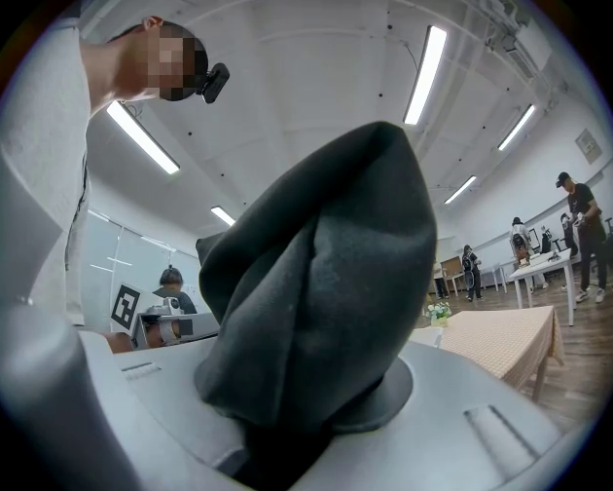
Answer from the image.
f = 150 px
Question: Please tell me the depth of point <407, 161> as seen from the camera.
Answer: Approx. 9.4 centimetres

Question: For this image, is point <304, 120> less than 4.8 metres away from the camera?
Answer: Yes

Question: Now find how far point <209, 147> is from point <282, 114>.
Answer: Approx. 132.3 centimetres

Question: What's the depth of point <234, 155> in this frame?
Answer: Approx. 227.8 centimetres

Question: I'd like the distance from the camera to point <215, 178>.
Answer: Approx. 257.1 centimetres

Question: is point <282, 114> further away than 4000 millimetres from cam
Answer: No

